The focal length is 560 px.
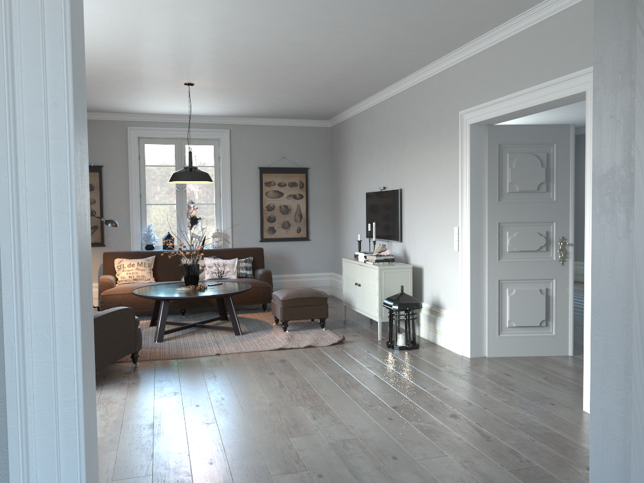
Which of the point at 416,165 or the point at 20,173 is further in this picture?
the point at 416,165

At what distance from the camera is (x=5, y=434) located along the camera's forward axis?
110 cm

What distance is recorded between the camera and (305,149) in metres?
8.67

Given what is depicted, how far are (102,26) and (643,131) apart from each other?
154 inches

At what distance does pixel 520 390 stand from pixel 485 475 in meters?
1.45

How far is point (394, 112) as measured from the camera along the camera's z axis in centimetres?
644

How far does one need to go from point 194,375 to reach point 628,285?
12.0 feet

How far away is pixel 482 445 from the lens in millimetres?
3122

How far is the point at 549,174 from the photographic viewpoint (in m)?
4.94

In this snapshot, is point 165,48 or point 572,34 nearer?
point 572,34

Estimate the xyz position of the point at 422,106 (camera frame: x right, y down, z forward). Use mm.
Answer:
(1041, -1354, 5752)

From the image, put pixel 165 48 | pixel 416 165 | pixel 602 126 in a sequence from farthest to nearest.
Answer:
pixel 416 165 → pixel 165 48 → pixel 602 126

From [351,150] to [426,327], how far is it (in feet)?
10.3

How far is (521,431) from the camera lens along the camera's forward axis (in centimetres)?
332

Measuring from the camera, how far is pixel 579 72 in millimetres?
3564

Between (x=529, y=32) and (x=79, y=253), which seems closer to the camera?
(x=79, y=253)

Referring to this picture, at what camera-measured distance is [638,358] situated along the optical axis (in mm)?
1564

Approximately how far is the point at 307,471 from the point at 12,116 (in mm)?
2337

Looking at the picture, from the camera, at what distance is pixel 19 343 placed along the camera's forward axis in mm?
1068

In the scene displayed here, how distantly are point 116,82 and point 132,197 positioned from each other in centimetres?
229

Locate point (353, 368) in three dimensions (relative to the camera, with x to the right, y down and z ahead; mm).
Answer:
(261, 1099, 4678)

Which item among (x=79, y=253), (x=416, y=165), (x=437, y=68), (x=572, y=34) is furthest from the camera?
(x=416, y=165)

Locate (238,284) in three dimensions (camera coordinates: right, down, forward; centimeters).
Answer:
(-98, 54, 649)
